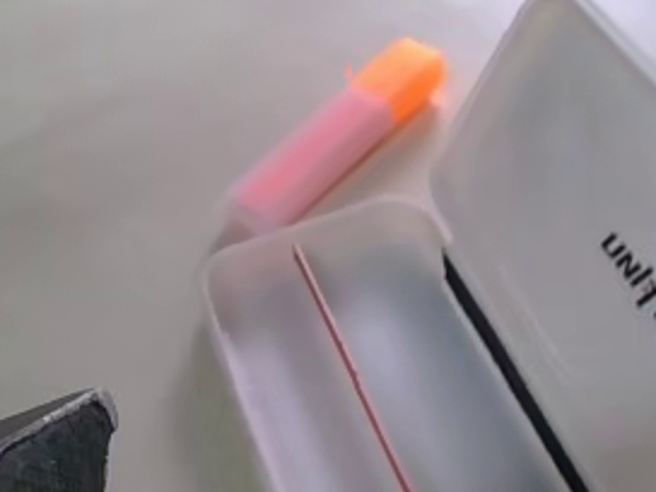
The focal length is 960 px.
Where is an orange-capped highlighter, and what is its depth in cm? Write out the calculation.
Location: (396, 83)
Edges: (316, 113), (357, 160)
Apparent size = √((357 − 316)² + (160 − 113)²) = 62 px
Actual size ≈ 2.5 cm
Distance = focal length × actual size ÷ apparent size = 960 × 2.5 ÷ 62 = 38.7 cm
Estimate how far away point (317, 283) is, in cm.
33.9
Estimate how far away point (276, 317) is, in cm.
33.1
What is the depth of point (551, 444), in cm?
29.2
